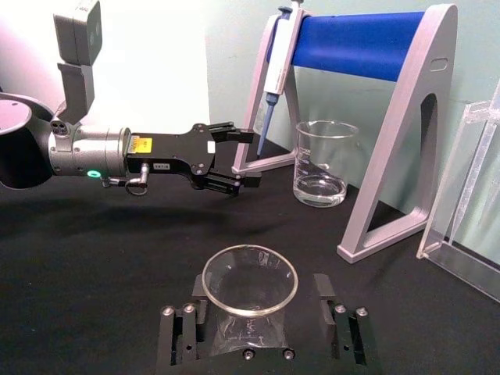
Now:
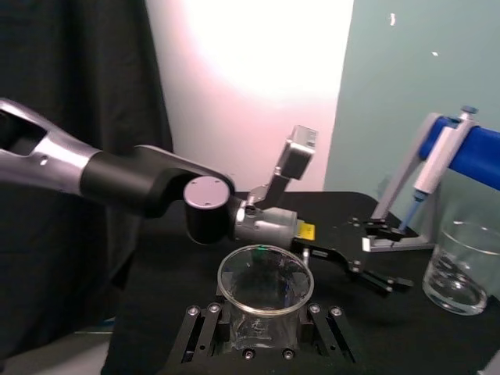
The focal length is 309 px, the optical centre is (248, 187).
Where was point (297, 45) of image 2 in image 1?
out of view
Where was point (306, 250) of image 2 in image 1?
[145, 165]
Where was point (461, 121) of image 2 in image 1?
[291, 11]
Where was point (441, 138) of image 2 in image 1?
[277, 32]
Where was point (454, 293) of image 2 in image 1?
[320, 190]
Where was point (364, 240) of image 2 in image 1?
[209, 143]
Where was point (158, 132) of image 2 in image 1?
out of view
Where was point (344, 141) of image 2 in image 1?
[218, 81]
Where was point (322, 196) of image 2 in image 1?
hidden
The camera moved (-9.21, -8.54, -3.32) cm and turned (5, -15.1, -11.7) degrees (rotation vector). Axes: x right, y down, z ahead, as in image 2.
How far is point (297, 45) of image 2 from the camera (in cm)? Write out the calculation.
In image 1: out of view, so can't triangulate
Depth ≈ 95.0 cm
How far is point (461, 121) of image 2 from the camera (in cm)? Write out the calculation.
In image 1: (291, 11)
Lens distortion: small
Without the rotation = (291, 11) rotated by (-5, 15.1, 11.7) degrees = (410, 52)
Shift in y = 52 - 121 = -69 px
Pixels from centre = 52 - 187 = -135 px
Depth = (focal length × move down - pixels from centre × move ahead) / shift = (309 × (-8.54) - (-135) × (-3.32)) / (-69) = (-2638.86 - 448.2) / (-69) = -3087.06 / (-69) = 44.7 cm
